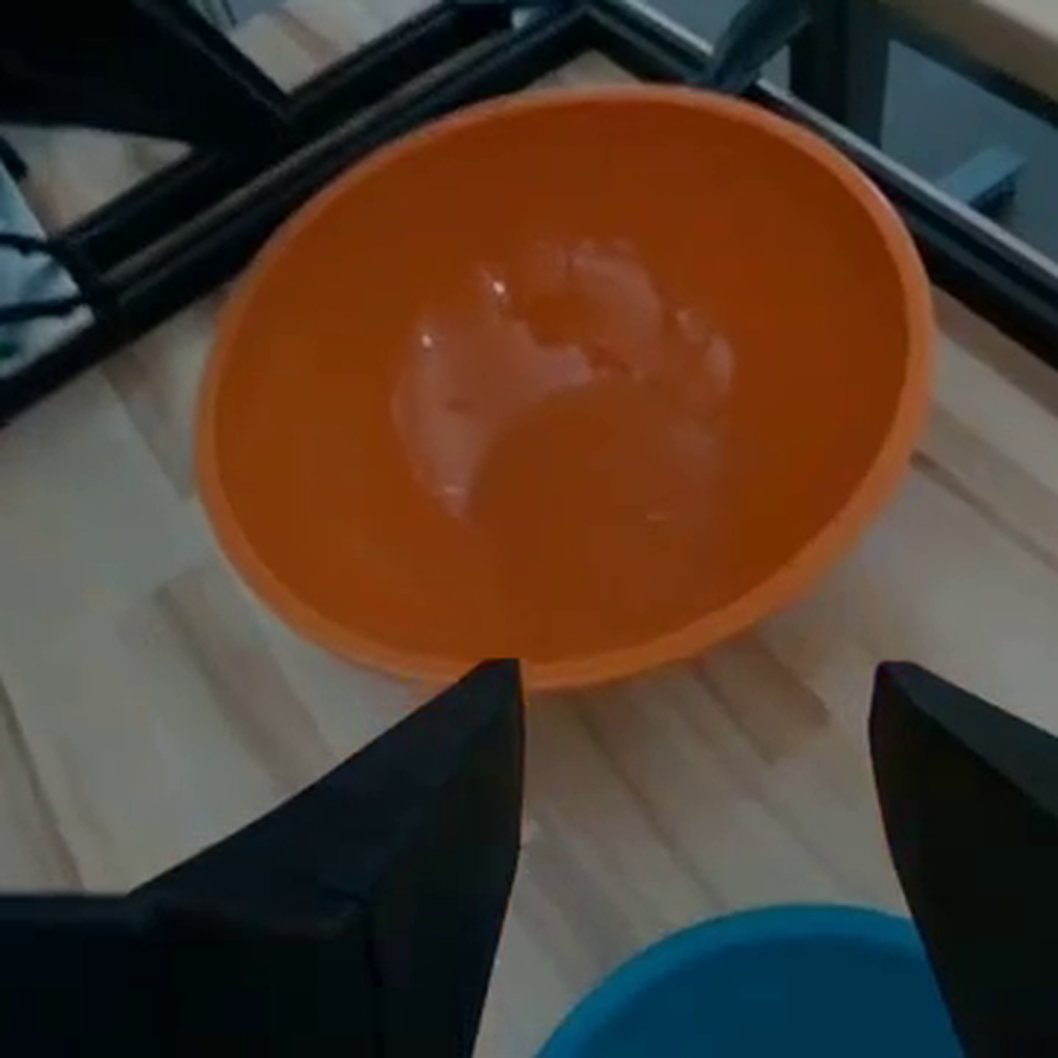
Q1. Of left or right, which half of the picture lacks the part of the blue bowl at column 792, row 983?
A. left B. right
A1. A

Q2. With the least rotation, the arm should get the blue bowl at column 792, row 983 off the edge of the image. Should the camera yaw right or left?
A. left B. right
A2. A

